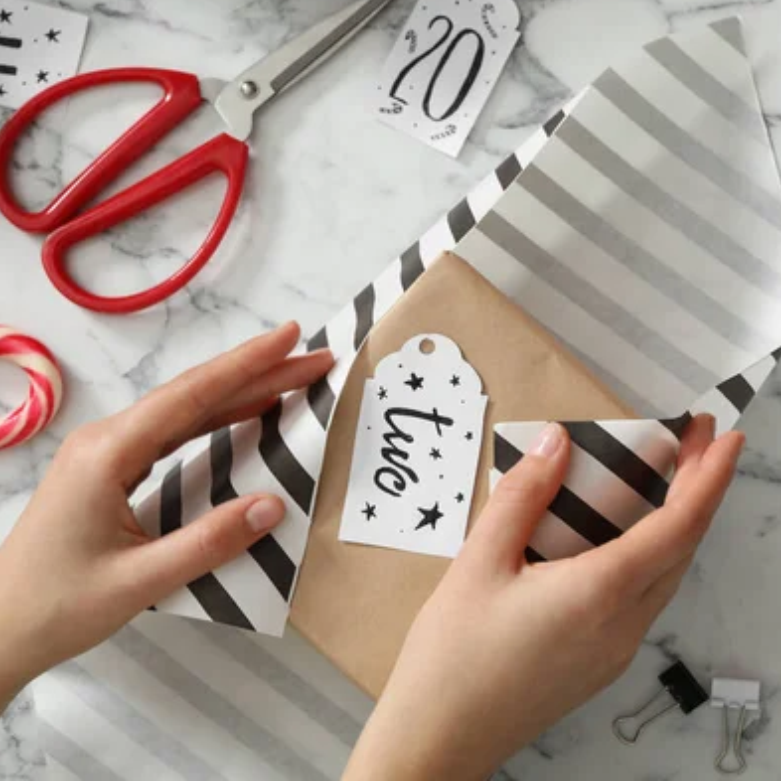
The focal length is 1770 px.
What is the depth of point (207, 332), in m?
0.765
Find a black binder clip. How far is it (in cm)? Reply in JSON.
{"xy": [672, 688], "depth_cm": 74.1}
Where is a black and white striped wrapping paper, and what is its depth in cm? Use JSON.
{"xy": [585, 265], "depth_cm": 70.1}
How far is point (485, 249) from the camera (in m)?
0.688
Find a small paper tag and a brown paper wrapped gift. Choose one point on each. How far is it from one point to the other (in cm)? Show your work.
Small paper tag: pixel (416, 450), depth ≈ 64.9 cm
Brown paper wrapped gift: pixel (517, 390), depth ≈ 64.8 cm
Difference across the image ≈ 4.3 cm
Depth difference = 64.9 − 64.8 = 0.1 cm
Straight-line distance = √(difference across the image² + depth difference²) = √(4.3² + 0.1²) = 4.3 cm
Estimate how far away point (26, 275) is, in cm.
76.6
